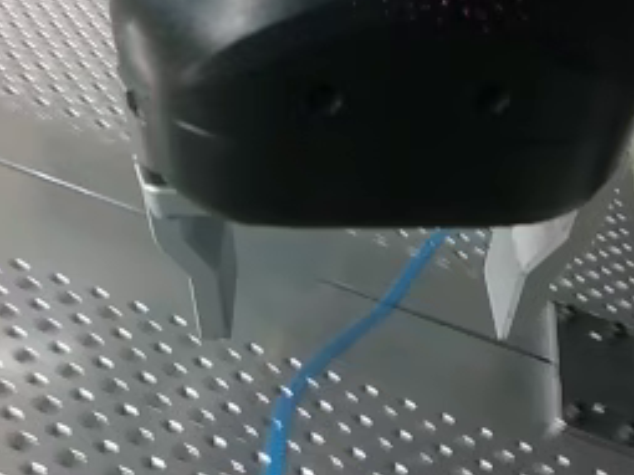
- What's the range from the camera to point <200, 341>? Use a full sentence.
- Relative to the camera, point <200, 341> sits at a depth of 0.355m.
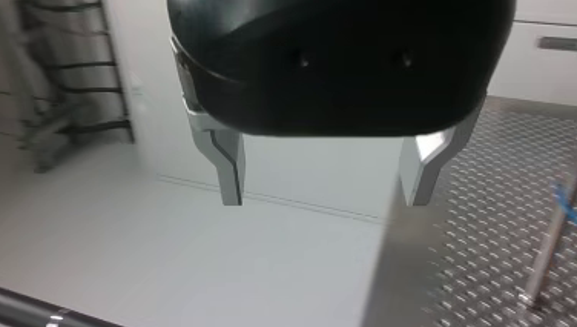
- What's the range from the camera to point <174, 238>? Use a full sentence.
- Relative to the camera, point <174, 238> sits at a depth of 1.523m.
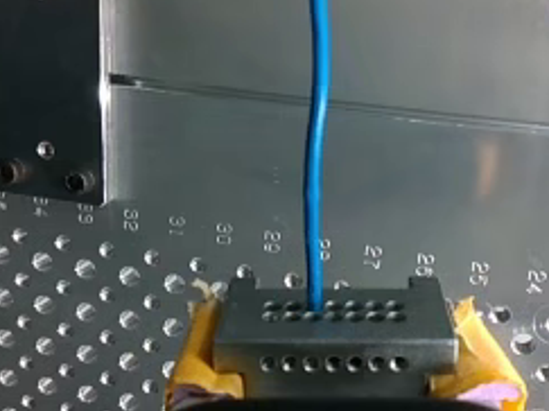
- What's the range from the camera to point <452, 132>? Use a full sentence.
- Relative to the camera, point <452, 132> sits at a depth of 0.236m.
